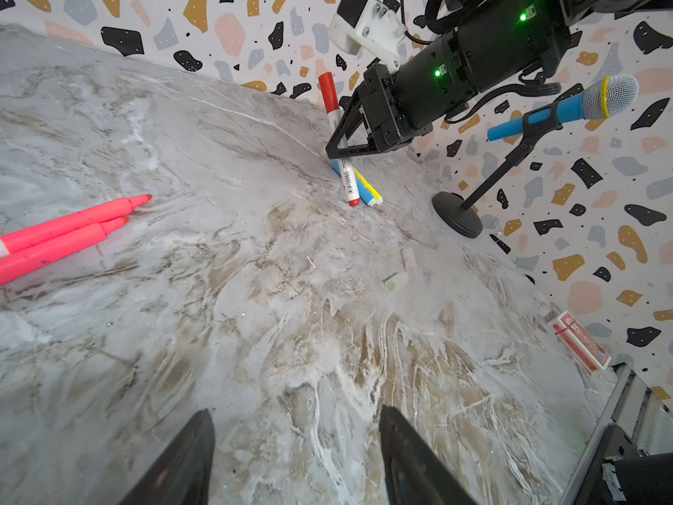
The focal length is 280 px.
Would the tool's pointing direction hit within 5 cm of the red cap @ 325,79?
No.
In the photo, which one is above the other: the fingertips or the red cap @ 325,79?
The red cap @ 325,79.
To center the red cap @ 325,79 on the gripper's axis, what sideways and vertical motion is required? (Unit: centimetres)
right by 2.8 and up by 11.5
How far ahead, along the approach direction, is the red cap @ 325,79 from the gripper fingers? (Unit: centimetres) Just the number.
30.8
